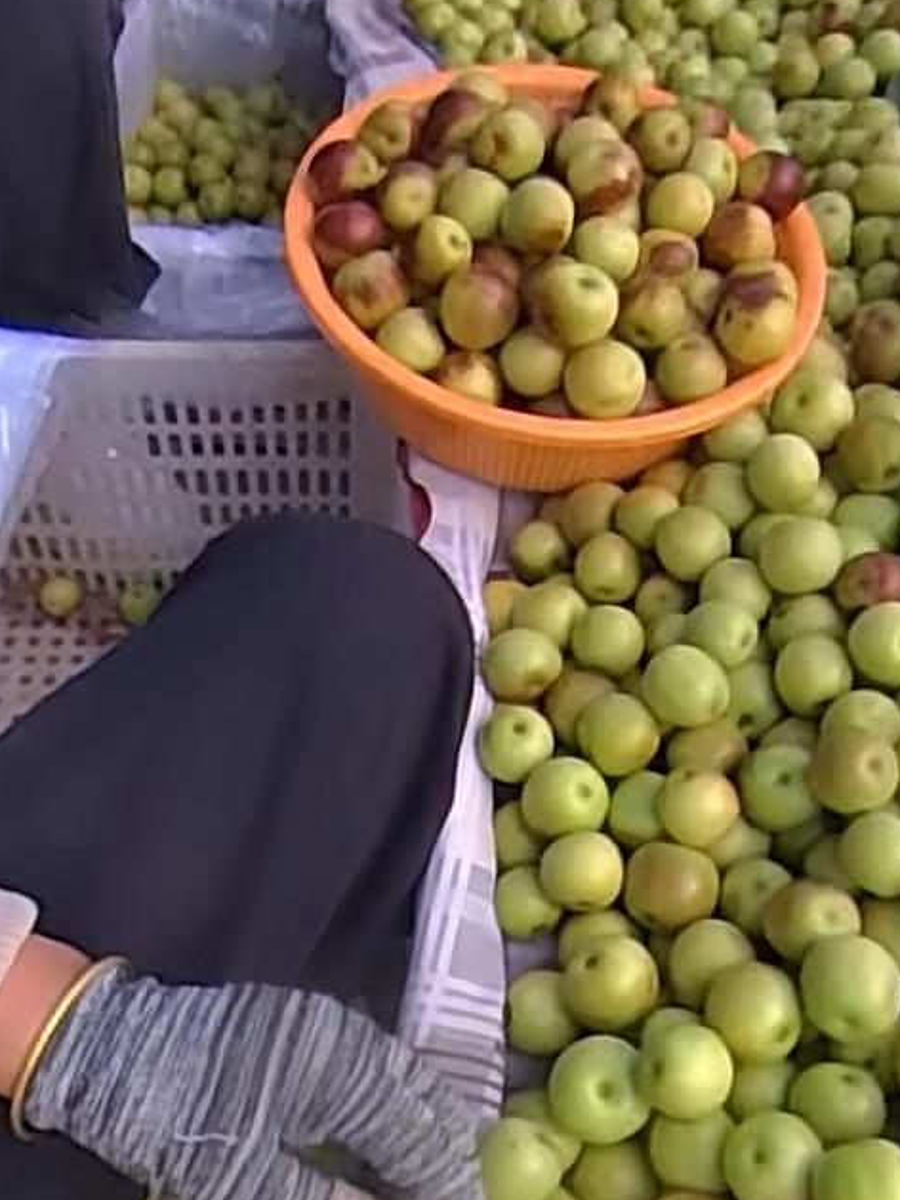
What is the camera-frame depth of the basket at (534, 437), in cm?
66.0
